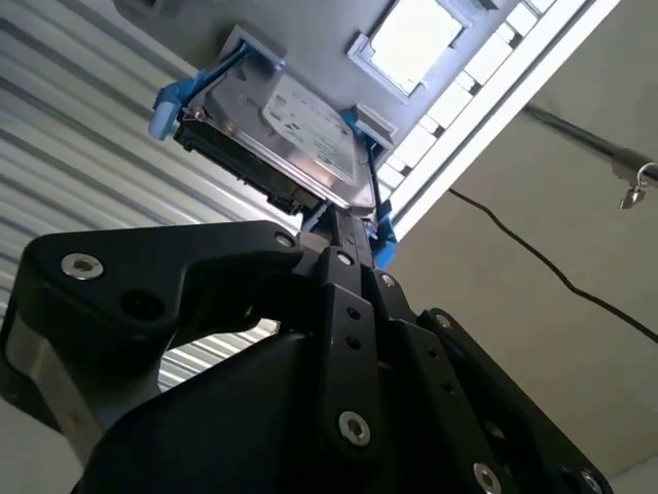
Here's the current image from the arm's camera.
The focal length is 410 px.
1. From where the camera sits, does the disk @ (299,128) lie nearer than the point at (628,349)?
Yes
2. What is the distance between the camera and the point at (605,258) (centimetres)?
133.3 cm, roughly.
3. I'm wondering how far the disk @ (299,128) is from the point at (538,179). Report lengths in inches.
Approximately 45.3 in.
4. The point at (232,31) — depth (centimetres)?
Looks like 27.2 cm.
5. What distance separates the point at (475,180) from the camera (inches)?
Maybe 46.4 in.
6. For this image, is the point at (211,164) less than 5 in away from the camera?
No
